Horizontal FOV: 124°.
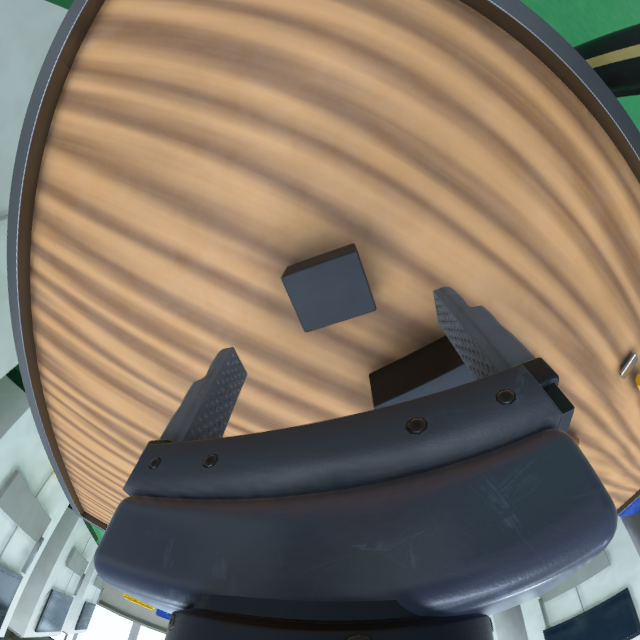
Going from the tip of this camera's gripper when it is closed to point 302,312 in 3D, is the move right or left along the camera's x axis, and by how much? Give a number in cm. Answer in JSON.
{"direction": "left", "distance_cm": 2.1}

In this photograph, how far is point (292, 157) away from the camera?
20.3 cm

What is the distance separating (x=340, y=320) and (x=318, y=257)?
0.052 m

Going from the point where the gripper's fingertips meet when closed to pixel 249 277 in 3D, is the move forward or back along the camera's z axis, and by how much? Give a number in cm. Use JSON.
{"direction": "forward", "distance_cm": 9.2}

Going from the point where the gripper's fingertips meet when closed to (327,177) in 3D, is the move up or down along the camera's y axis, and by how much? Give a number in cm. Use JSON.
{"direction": "up", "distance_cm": 11.7}

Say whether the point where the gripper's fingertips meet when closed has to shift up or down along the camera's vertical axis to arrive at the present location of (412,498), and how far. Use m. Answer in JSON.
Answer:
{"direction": "down", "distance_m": 0.022}

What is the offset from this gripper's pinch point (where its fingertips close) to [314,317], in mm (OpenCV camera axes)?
(-12, -10, 72)

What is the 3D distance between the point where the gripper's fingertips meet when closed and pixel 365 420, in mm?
93

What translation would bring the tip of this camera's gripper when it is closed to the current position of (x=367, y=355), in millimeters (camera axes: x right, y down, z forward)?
(38, 25, 120)

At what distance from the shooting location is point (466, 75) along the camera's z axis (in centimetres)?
16.1

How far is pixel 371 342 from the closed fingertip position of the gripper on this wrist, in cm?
12.1

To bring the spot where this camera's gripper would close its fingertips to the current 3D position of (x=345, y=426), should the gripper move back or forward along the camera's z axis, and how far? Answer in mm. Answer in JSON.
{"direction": "back", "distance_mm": 92}

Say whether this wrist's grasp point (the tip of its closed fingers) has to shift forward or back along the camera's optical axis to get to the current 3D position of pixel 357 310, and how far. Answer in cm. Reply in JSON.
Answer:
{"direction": "forward", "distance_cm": 6.8}

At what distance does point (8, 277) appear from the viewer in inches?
8.98

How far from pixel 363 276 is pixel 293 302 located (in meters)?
0.056

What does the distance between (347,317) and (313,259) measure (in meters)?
0.052

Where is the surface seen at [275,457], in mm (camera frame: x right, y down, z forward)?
(-10, 31, 61)

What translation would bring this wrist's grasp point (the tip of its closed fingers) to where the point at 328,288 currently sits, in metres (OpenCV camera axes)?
(-0.001, -0.031, 0.062)

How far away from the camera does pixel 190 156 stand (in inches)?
7.98

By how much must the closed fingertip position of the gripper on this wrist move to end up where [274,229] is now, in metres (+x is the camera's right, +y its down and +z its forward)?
(-0.044, -0.081, 0.073)
